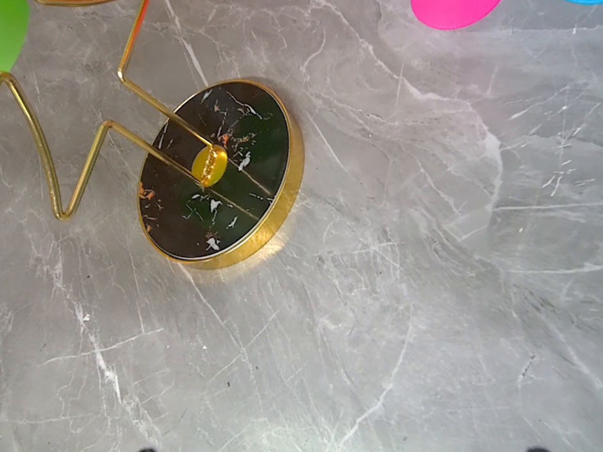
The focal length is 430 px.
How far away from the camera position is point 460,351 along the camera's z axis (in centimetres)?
25.7

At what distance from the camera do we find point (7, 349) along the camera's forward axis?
44.9 cm

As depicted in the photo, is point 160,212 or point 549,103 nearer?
point 549,103

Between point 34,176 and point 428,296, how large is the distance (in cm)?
46.0

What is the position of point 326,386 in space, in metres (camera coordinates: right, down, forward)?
(0.018, 0.100, 0.290)

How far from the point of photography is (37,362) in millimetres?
425

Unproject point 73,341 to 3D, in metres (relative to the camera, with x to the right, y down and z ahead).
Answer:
(-0.202, 0.097, 0.411)

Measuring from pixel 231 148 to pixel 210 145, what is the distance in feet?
0.06

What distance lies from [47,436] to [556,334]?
0.41 metres

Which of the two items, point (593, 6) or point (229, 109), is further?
point (229, 109)

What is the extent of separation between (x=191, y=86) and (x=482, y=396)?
367mm

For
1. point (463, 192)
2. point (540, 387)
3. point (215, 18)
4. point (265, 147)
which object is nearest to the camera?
point (540, 387)

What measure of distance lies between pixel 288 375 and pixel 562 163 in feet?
0.73

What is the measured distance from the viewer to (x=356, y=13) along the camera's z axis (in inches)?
14.65

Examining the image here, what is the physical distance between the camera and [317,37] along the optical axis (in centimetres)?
38.4

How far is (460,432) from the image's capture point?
9.62 inches

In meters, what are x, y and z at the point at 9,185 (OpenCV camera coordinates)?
(-0.332, -0.044, 0.534)

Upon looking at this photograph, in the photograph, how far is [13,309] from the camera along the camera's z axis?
1.524 feet

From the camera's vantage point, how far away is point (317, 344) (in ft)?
0.99

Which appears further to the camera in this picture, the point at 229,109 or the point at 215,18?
the point at 215,18

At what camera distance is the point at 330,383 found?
289 millimetres

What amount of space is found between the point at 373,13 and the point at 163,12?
26.0 centimetres

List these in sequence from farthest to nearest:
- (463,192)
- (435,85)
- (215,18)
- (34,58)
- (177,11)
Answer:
1. (34,58)
2. (177,11)
3. (215,18)
4. (435,85)
5. (463,192)
